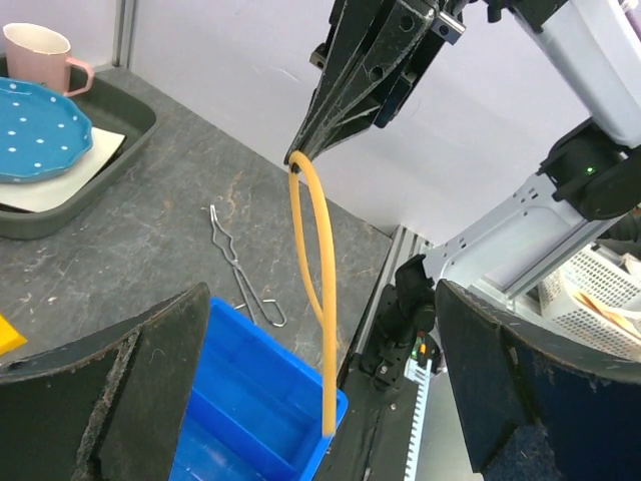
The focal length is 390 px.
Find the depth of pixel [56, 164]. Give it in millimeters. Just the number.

529

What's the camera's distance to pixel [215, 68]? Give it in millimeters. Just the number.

819

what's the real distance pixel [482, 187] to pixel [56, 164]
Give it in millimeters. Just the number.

741

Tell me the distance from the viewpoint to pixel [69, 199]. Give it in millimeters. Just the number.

485

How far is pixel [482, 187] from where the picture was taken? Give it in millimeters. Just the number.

803

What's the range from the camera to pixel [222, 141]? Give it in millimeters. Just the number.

821

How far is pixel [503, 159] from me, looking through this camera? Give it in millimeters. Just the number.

760

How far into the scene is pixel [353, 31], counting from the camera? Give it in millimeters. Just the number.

234

